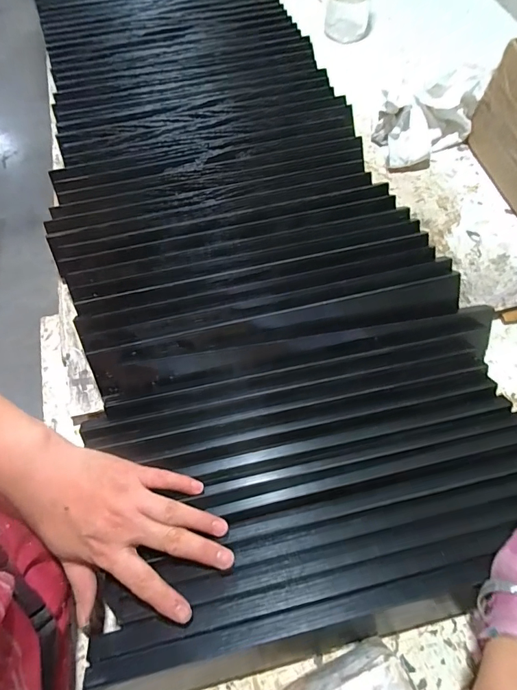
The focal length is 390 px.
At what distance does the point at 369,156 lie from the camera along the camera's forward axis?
22.27 inches

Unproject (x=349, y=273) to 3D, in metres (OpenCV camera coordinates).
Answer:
(0.096, -0.076, 0.413)

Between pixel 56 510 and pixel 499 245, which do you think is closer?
pixel 56 510

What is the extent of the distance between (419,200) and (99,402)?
1.553 ft

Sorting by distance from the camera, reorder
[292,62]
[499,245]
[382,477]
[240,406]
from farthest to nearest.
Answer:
[292,62] > [499,245] > [240,406] > [382,477]

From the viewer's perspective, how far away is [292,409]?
1.203ft

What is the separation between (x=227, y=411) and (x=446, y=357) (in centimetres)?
22.3

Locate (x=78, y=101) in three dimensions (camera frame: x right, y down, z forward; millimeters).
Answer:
(-257, -348, 559)

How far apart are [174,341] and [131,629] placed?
236mm

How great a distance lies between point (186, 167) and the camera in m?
0.491

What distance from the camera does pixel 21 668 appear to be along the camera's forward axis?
19.0cm

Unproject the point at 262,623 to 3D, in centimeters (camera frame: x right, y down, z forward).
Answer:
(0.3, 20.7, 29.1)

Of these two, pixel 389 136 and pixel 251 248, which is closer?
pixel 251 248

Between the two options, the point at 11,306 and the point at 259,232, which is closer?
the point at 259,232

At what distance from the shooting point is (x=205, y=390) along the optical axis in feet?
1.230

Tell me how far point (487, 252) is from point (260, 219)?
28.7 cm

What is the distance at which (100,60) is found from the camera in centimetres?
59.3

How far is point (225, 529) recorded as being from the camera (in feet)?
1.037

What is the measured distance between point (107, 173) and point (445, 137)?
1.545ft

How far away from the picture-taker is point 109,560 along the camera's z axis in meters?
0.290

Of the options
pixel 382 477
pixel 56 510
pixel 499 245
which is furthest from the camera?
pixel 499 245

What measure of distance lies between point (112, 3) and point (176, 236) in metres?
0.520

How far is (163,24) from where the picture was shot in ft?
2.112
